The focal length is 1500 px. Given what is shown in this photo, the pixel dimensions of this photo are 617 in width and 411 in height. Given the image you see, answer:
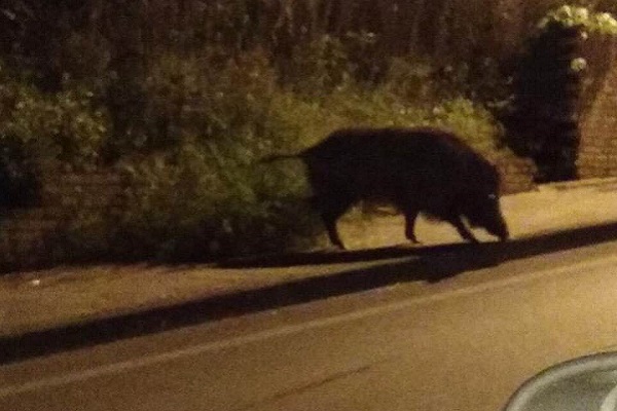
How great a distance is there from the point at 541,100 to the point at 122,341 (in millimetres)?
10692

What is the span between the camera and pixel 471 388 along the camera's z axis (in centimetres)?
757

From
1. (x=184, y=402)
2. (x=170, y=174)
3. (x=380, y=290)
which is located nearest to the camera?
(x=184, y=402)

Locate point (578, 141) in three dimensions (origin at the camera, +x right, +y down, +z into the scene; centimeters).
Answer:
(337, -80, 1873)

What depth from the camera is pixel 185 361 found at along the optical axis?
8.58m

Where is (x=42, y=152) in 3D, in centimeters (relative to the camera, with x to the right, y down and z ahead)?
(-228, -45, 1288)

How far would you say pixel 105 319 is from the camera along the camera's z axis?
9.54m

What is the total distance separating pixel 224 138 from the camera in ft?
49.0

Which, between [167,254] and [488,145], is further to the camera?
[488,145]

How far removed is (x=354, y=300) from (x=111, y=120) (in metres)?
4.35

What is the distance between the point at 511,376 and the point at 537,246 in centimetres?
570

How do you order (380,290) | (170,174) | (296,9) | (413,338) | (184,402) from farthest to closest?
(296,9)
(170,174)
(380,290)
(413,338)
(184,402)

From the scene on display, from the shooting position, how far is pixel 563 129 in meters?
18.8

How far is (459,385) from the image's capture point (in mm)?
7656

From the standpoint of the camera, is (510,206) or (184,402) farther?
(510,206)

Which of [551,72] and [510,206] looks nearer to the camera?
[510,206]

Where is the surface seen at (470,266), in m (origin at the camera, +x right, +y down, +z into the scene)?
(1.33, 0.50, 12.35)

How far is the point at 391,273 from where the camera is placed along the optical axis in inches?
463

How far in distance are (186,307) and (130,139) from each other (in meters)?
4.51

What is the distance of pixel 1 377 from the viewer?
8.37 metres

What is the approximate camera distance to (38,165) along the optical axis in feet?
41.6

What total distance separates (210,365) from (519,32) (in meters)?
12.3

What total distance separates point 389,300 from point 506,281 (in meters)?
1.25
